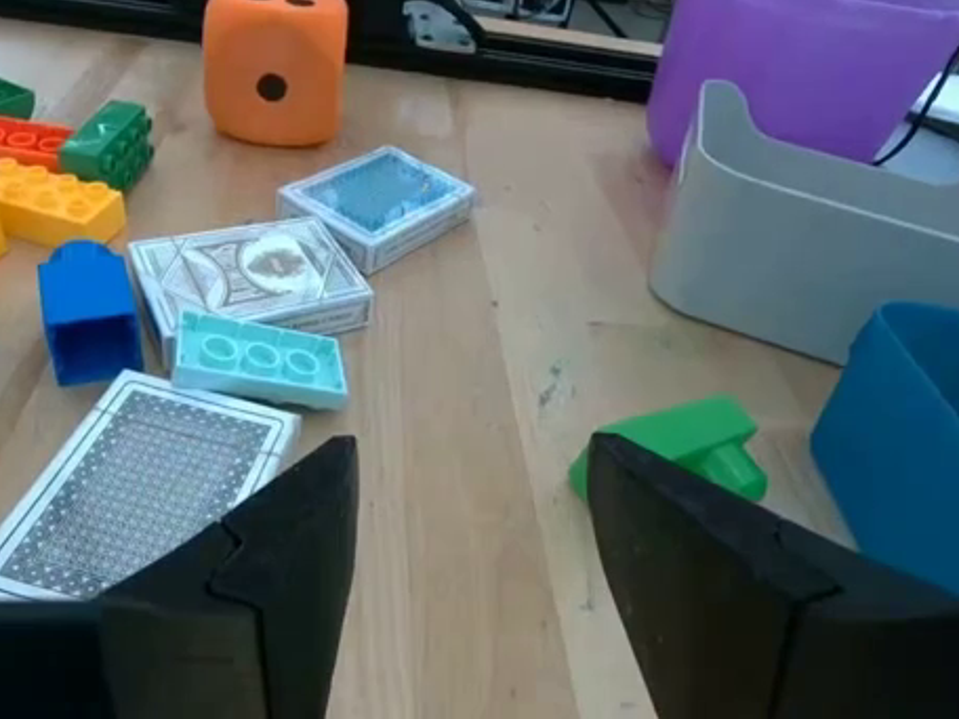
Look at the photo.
Q: In the image, which direction should the green brick near column 104, row 152 be nudged to increase its distance from the die near column 272, row 38, right or left?
A: left
B: right
A: A
Q: Along the camera's left-right direction, which way would the green brick near column 104, row 152 have to move to get closer to the die near column 272, row 38: right or left?
A: right
B: left
A: A
